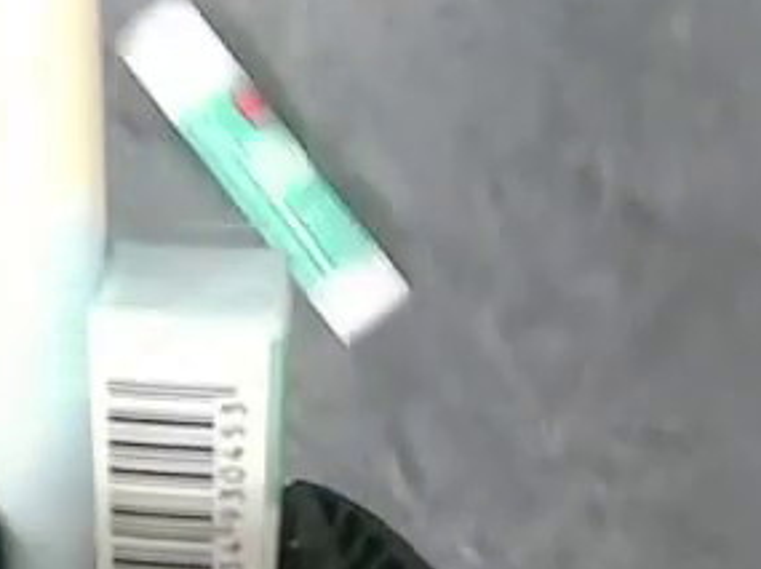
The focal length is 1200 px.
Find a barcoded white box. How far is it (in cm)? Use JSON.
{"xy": [190, 527], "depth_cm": 11.7}
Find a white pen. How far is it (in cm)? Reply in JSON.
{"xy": [12, 209], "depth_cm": 10.9}
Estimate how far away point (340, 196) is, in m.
0.282
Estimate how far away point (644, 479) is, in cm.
28.3
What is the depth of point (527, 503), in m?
0.281
